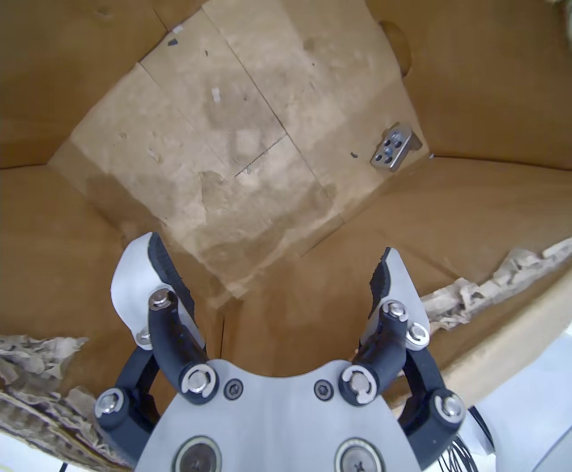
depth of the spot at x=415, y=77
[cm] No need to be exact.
~17 cm
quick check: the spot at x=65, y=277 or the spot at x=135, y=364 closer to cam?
The spot at x=135, y=364
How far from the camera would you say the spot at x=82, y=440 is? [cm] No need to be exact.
~8 cm
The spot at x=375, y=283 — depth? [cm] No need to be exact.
~11 cm
